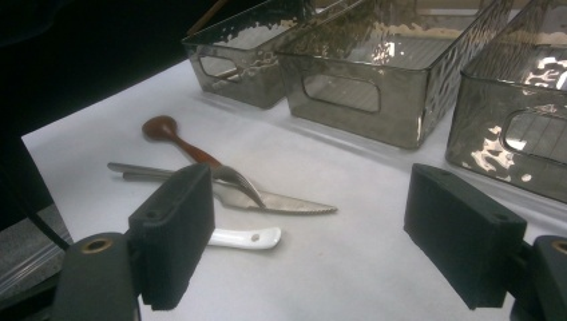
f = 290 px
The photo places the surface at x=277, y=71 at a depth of 34.8 centimetres.
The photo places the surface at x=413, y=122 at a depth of 23.7 centimetres.
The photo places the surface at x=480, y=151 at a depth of 20.8 centimetres.
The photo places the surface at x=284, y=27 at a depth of 53.5 centimetres.
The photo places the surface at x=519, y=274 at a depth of 6.4 centimetres.
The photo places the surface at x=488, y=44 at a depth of 20.6 centimetres.
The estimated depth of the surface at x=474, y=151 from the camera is 21.2 centimetres.
